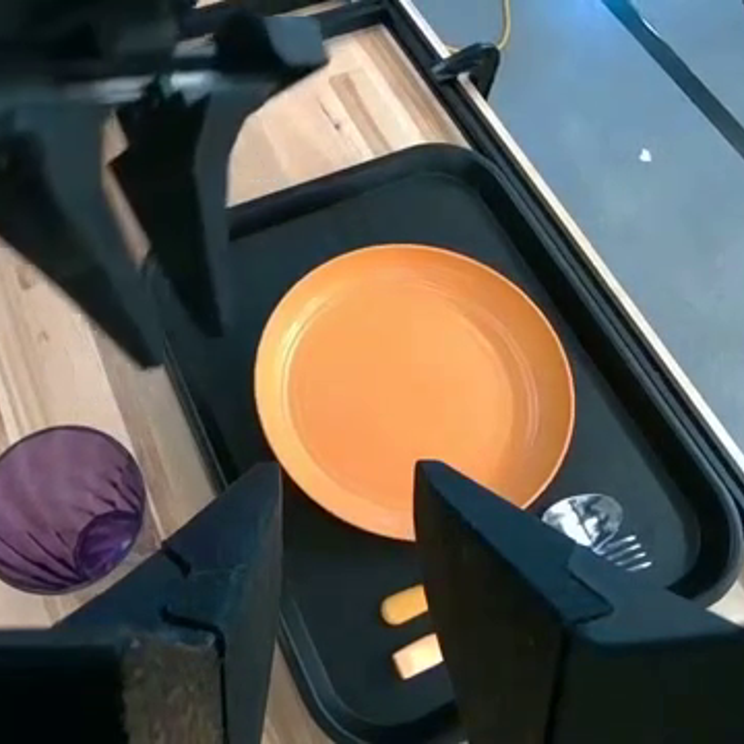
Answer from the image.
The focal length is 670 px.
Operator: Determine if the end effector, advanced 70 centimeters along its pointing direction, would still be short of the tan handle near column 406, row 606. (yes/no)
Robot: No.
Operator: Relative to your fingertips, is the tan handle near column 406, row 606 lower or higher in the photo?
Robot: Lower.
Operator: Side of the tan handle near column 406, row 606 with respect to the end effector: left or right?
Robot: Right.
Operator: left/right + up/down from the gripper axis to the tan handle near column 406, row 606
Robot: Right 7.1 centimeters / down 26.9 centimeters.
